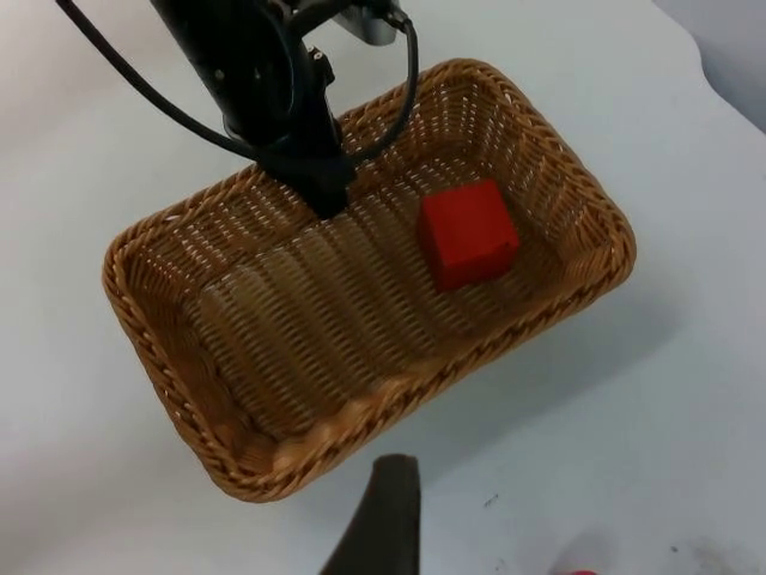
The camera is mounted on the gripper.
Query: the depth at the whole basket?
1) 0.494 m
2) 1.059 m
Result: 1)
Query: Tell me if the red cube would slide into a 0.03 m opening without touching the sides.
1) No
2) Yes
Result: 1)
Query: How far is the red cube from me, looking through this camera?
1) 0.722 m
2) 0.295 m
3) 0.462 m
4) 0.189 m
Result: 3)
